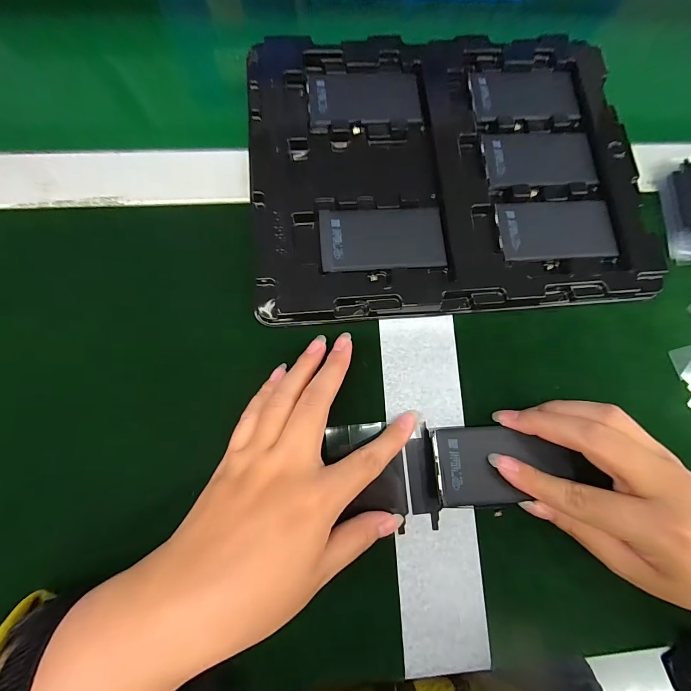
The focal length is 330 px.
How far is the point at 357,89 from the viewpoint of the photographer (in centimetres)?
24.4

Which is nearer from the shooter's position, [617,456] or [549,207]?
[617,456]

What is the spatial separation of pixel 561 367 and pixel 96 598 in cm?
29.1

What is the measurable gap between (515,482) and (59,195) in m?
0.344

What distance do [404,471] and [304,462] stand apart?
71 millimetres

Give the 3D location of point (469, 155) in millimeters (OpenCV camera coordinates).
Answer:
(91, -139, 239)

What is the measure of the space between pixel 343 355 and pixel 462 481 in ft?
0.339

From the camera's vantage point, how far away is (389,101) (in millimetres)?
241

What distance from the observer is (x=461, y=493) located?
7.60 inches

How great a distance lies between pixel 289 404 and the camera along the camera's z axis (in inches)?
7.13

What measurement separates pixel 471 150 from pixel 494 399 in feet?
0.595

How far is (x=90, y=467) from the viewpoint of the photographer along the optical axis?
36.8 centimetres

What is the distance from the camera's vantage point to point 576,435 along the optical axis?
17.5 centimetres

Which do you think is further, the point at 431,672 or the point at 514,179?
the point at 514,179

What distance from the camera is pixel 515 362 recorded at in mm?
226

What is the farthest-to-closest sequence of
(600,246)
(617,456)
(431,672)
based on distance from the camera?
(600,246)
(431,672)
(617,456)

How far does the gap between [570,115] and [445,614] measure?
0.354 meters

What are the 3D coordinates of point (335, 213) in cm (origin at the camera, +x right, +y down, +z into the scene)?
(-0.7, -9.0, 22.2)

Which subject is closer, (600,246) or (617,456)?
(617,456)

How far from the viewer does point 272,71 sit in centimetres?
23.2

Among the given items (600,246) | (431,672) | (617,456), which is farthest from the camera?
(600,246)

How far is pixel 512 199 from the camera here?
23.4cm

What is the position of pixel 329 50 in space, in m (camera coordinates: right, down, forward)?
(-0.012, -0.223, 0.246)
